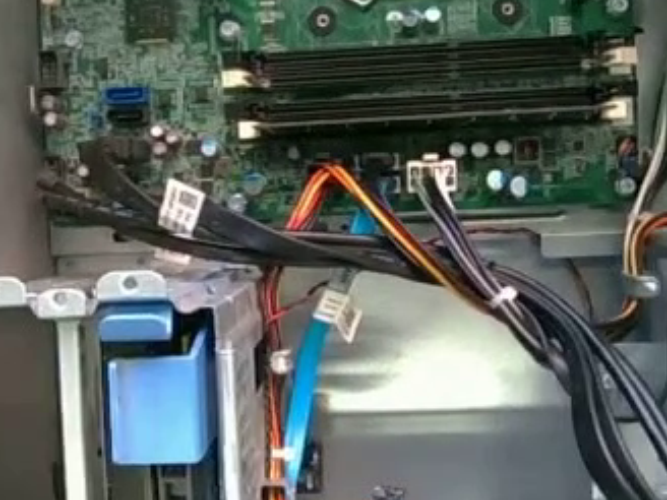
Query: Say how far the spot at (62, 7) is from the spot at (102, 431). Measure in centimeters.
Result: 20.5 cm
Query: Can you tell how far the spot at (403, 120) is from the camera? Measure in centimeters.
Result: 30.7 cm
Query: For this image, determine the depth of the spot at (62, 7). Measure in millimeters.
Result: 331 mm
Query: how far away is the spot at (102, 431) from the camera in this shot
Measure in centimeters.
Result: 20.1 cm
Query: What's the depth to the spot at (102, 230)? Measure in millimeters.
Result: 345 mm
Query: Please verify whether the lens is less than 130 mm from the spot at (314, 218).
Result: nope
